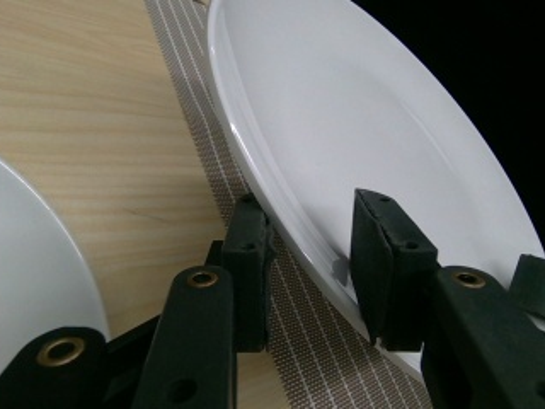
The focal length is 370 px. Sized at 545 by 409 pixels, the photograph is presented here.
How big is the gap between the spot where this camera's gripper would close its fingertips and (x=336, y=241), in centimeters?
1.7

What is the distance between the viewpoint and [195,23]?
318 millimetres

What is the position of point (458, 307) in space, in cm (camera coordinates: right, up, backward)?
(3.0, -1.7, -5.9)

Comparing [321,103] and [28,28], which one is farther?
[28,28]

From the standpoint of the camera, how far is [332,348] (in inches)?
7.87

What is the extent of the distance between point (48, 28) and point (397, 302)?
24.3 centimetres

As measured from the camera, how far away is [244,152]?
0.091 metres

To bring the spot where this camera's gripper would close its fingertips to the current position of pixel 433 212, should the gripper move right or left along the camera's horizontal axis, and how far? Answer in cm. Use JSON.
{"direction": "right", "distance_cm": 7.2}

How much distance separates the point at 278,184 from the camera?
0.099m

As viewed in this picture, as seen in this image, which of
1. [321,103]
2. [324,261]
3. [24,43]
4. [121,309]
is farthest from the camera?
[24,43]

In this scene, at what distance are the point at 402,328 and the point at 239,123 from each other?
0.061 m

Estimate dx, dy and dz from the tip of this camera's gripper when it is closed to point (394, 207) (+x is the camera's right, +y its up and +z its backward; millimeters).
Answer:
(17, 7, 25)

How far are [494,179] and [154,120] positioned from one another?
212 mm

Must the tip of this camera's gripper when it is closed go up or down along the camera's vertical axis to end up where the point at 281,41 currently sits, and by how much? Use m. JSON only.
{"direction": "up", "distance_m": 0.083}

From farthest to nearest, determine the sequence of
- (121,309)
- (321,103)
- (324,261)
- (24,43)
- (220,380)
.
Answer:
(24,43), (321,103), (121,309), (324,261), (220,380)

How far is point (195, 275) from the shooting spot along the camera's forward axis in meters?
0.070

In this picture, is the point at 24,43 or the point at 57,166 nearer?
the point at 57,166

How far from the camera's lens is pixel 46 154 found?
0.170 metres

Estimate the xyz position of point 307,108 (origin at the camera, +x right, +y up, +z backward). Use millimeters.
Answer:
(16, 43, -167)

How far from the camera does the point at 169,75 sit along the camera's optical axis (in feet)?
0.837

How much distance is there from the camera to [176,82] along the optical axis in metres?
0.255

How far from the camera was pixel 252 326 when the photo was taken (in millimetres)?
77

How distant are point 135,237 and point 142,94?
0.102m

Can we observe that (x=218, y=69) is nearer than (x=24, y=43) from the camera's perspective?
Yes

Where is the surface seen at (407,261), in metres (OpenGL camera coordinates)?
(0.026, -0.011, -0.071)

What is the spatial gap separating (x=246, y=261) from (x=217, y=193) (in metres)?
0.146
